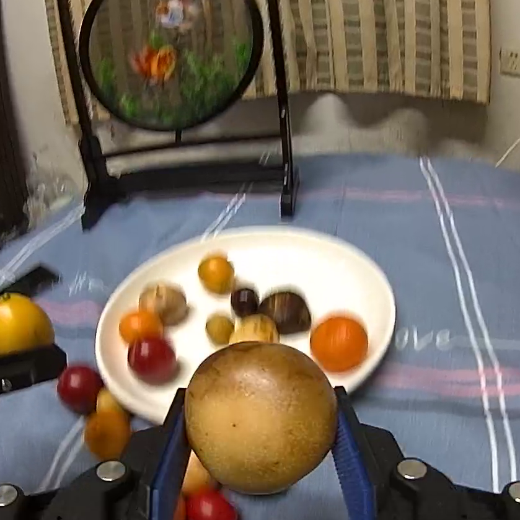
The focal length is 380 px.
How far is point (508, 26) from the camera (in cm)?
71.3
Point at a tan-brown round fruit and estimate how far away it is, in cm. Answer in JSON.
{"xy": [260, 404], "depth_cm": 9.3}
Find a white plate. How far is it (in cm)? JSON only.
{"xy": [335, 275], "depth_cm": 36.3}
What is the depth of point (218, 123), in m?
1.153
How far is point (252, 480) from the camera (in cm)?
9.3
